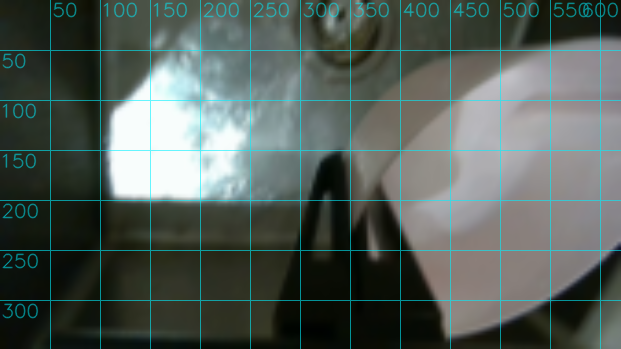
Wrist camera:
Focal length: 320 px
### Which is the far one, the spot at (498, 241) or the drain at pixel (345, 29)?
the drain at pixel (345, 29)

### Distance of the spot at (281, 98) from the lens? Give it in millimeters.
361 mm

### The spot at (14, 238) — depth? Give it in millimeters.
189 mm

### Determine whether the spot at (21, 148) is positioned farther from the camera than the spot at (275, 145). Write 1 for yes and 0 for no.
0

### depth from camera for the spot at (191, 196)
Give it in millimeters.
361 mm

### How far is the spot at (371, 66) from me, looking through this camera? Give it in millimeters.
380 mm

